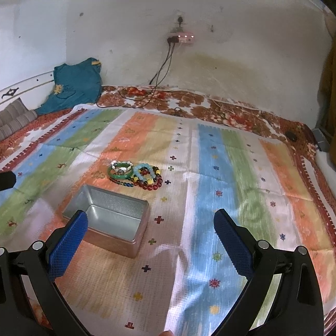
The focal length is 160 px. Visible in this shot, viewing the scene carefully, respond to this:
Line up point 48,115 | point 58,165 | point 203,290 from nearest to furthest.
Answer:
1. point 203,290
2. point 58,165
3. point 48,115

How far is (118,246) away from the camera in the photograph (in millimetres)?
224

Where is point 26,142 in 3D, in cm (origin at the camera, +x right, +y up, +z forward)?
(-60.3, 11.5, 47.4)

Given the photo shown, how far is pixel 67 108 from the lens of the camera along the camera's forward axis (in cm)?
76.1

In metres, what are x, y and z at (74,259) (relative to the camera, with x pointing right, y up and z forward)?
(-0.163, -0.166, 0.213)

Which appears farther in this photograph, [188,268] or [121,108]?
[121,108]

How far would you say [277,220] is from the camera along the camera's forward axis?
344 mm

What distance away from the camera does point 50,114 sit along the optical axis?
0.691 metres

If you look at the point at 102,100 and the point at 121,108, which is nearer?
the point at 121,108

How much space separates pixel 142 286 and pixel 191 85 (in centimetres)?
106.8

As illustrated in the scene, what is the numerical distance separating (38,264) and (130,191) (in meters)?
0.336

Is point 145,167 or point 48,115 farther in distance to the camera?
point 48,115

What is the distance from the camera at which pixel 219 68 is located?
32.76 inches

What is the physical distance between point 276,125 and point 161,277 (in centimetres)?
103.8

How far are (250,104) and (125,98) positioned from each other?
2.705 feet

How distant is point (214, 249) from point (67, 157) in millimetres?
483

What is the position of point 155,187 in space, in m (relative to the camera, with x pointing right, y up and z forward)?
(-0.032, -0.048, 0.389)

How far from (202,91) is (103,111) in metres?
0.642

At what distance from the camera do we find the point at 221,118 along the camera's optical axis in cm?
82.4

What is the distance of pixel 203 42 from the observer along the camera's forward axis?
742 mm

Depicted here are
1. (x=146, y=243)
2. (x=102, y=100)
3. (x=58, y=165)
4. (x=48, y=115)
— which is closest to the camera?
(x=146, y=243)

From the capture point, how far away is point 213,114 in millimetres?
835

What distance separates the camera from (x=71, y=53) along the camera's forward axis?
88.4 centimetres
